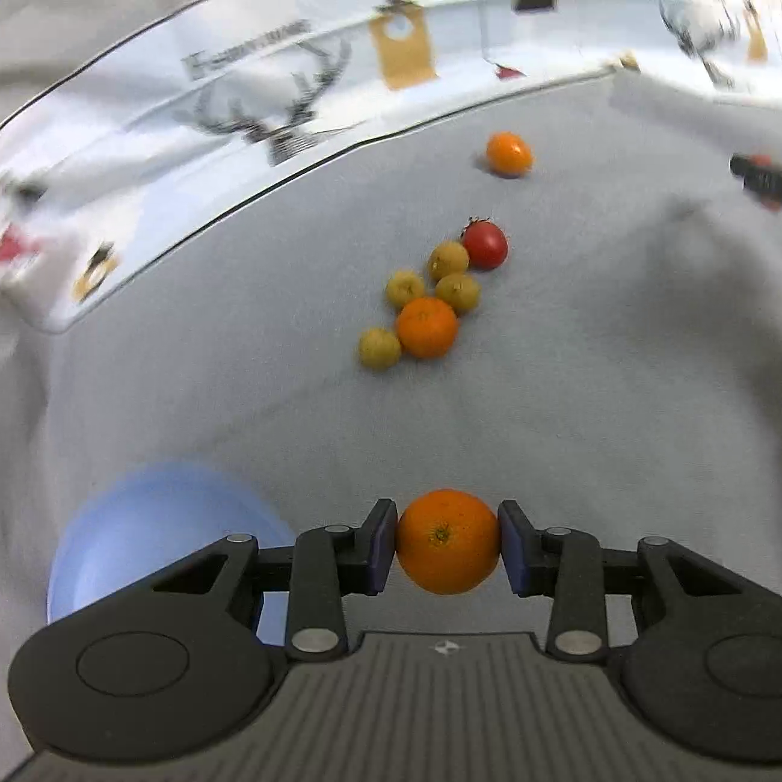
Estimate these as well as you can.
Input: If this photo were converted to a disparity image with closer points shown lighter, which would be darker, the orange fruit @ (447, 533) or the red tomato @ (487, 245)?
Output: the red tomato
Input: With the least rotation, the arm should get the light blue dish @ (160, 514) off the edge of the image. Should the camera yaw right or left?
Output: right
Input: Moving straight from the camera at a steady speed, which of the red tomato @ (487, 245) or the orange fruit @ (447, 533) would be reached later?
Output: the red tomato
